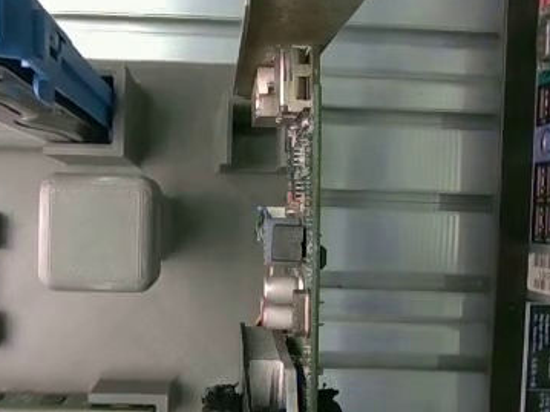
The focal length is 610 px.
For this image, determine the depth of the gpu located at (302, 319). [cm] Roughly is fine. 14 cm
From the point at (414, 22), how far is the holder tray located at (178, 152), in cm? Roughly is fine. 13 cm
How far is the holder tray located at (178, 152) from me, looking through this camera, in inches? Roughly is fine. 11 in
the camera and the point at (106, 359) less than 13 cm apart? no
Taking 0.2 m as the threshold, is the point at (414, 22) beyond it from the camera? yes
